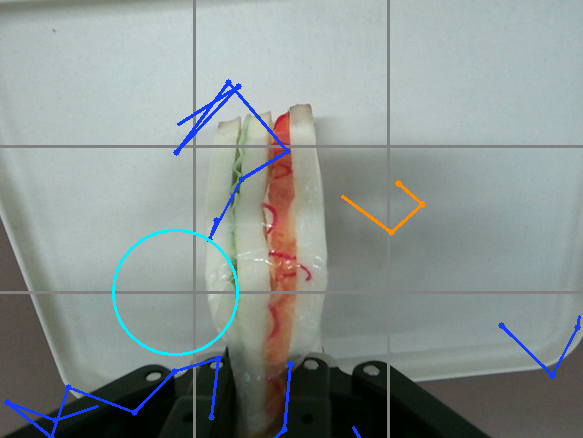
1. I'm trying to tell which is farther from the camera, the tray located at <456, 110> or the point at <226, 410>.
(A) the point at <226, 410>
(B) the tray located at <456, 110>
B
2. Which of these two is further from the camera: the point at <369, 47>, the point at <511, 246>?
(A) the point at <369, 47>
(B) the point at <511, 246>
B
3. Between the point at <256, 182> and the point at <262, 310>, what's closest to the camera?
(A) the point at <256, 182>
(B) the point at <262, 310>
B
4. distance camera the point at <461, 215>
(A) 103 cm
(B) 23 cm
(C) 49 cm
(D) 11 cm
B
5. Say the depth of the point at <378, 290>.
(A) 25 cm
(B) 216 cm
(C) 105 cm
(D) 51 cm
A
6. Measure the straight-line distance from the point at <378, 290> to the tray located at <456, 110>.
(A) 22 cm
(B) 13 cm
B
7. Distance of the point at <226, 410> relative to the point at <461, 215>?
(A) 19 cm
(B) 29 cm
A
